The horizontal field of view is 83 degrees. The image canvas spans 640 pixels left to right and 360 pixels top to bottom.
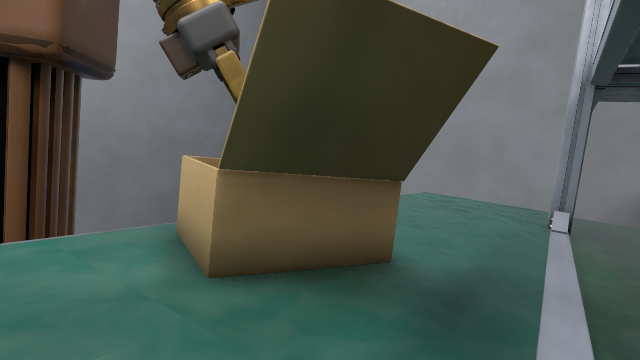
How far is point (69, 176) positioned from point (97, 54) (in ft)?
0.723

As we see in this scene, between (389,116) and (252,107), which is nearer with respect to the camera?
(252,107)

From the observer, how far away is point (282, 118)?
10.67 inches

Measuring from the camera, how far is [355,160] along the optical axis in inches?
13.16

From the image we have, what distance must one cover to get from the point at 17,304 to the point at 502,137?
2180 mm

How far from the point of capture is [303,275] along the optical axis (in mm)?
325

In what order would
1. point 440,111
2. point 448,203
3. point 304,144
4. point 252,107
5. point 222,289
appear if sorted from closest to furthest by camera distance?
point 252,107
point 222,289
point 304,144
point 440,111
point 448,203

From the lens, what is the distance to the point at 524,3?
1.945 meters

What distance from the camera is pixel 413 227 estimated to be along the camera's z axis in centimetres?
61.5

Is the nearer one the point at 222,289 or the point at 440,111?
the point at 222,289

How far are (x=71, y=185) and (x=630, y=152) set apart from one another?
220.4cm

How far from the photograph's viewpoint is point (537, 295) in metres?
0.344

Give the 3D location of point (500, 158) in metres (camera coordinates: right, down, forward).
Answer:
(1.012, -0.120, 2.016)

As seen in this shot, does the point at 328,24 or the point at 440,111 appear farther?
the point at 440,111

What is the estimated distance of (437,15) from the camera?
2.199 m

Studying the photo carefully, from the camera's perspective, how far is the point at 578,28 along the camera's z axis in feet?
5.958

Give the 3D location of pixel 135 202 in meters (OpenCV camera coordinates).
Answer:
(-1.149, 0.140, 2.240)

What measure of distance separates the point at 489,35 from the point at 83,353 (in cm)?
233.5

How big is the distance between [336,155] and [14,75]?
19.45 inches

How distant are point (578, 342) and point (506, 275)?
14.7 centimetres

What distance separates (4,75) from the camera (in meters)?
0.515

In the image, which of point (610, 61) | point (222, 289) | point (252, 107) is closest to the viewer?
point (252, 107)

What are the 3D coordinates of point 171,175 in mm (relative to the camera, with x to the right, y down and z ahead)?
(-1000, -30, 2422)
